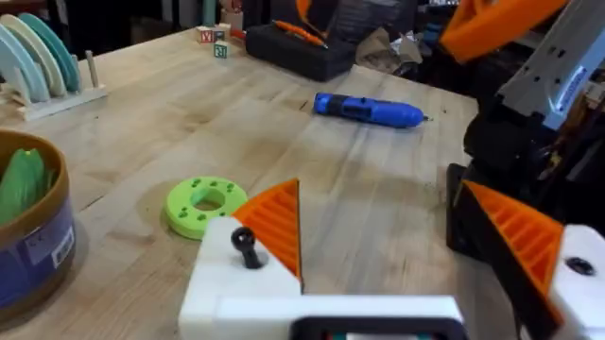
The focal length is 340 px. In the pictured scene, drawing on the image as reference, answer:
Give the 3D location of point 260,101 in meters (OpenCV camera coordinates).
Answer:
(-0.076, -0.138, 0.661)

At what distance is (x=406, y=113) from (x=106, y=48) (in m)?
2.72

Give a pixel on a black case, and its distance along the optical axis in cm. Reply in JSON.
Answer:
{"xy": [302, 47], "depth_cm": 78.5}

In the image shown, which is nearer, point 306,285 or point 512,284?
point 512,284

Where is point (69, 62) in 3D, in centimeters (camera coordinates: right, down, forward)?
(-33.4, -16.1, 49.9)

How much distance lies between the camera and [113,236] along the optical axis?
0.35 meters

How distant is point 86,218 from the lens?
362 millimetres

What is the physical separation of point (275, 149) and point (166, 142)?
0.16 meters

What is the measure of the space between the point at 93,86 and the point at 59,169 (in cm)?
34.7

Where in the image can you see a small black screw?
[247, 247]

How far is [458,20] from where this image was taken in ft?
0.47

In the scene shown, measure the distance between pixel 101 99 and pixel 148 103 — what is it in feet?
0.24

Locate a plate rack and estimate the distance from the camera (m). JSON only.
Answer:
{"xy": [64, 105], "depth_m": 0.518}

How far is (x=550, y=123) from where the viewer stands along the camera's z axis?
37.4cm

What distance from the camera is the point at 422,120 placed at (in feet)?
2.34

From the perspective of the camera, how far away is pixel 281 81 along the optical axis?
760 millimetres

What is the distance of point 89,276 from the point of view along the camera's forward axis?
309mm

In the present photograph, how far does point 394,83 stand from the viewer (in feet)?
2.87

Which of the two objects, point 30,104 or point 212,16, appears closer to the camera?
point 30,104

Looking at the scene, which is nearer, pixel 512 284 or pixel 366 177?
pixel 512 284
